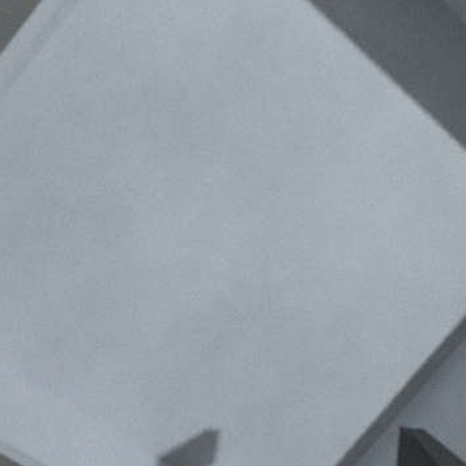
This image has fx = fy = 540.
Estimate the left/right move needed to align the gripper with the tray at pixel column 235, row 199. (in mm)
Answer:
Should be 20mm to the right.
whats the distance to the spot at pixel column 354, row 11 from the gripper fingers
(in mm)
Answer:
Distance is 119mm.
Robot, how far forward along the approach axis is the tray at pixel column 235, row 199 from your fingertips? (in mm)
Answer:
The tray at pixel column 235, row 199: 34mm.
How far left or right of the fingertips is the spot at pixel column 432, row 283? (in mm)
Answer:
82mm to the right to line up with the spot at pixel column 432, row 283.
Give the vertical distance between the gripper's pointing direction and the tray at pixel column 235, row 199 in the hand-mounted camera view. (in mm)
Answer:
Looks like 50mm up.
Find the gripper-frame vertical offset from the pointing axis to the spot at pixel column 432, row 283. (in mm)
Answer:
22mm up.
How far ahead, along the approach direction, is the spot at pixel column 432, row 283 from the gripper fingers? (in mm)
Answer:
It's 44mm.
